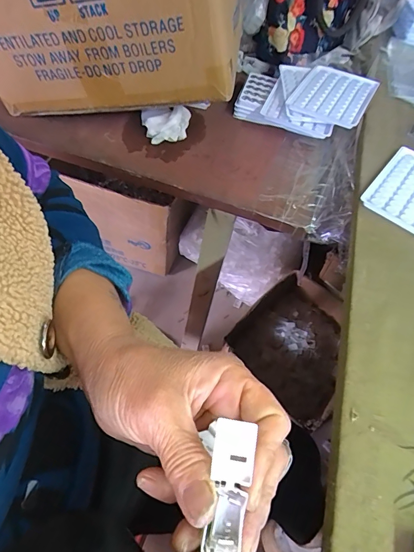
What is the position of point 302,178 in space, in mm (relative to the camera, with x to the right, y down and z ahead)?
(116, -119, 455)

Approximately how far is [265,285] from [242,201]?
713 mm

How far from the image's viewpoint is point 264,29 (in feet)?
1.774

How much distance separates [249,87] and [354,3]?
25.4 centimetres

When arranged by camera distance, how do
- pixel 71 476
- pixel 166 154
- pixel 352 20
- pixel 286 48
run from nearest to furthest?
pixel 71 476 < pixel 166 154 < pixel 286 48 < pixel 352 20

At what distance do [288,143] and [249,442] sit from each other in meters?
0.418

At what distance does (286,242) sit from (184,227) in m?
0.304

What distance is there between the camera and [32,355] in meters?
0.217

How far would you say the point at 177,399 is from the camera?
193mm

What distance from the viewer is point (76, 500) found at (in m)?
0.273

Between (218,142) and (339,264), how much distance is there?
0.642 m

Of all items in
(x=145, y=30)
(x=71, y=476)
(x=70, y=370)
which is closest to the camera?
(x=71, y=476)

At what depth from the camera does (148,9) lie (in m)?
0.340

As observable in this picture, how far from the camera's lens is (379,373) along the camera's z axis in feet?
0.892

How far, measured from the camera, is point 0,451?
207 mm

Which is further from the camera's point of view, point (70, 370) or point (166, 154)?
point (166, 154)

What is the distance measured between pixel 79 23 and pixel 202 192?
19.8 centimetres

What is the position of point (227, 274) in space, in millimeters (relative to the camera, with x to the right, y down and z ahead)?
(62, -6, 1116)

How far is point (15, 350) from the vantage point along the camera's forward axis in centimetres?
20.2

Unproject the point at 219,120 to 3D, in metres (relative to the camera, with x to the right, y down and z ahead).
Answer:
(0.017, -0.211, 0.506)

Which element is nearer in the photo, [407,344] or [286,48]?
[407,344]

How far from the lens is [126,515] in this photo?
337 millimetres

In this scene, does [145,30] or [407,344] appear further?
[145,30]
